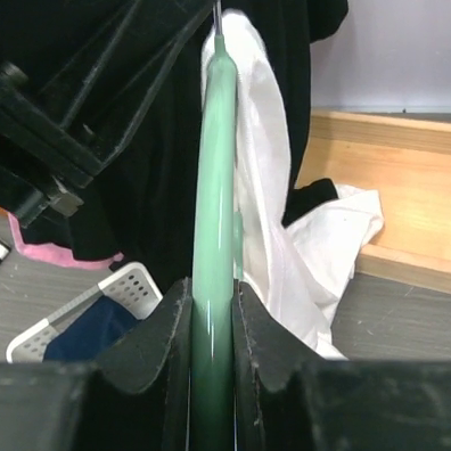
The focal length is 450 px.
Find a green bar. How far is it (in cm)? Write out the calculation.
Pixel: (213, 284)
Edges: (194, 269), (232, 270)
Span in pixels = sqrt((232 - 194)**2 + (270 - 269)**2) = 38 px
True span ~ 1.1 cm
Distance from the camera = focal length * true span / span in pixels = 450 * 1.1 / 38 = 13.0 cm
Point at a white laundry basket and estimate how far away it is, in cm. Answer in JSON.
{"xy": [131, 287], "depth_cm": 61.4}
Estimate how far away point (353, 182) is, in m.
0.676
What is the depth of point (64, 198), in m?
0.129
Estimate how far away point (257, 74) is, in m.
0.187
